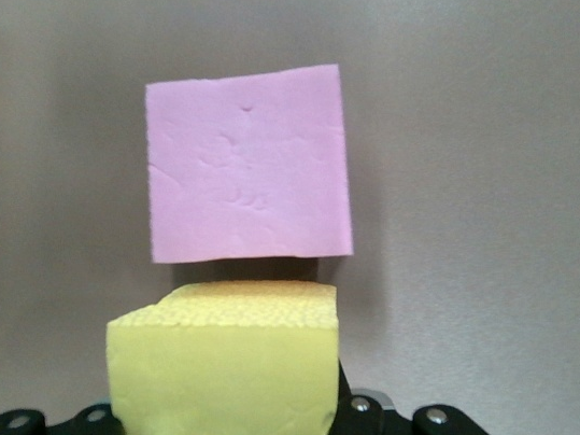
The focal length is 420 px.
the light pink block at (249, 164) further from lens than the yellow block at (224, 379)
yes
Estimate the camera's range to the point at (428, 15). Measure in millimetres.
Somewhere near 184 mm.
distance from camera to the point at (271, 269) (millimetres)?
Approximately 186 mm.
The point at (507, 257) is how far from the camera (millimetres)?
It's roughly 175 mm from the lens.
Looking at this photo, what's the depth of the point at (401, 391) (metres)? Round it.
Approximately 0.18 m.
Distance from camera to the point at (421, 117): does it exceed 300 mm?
no
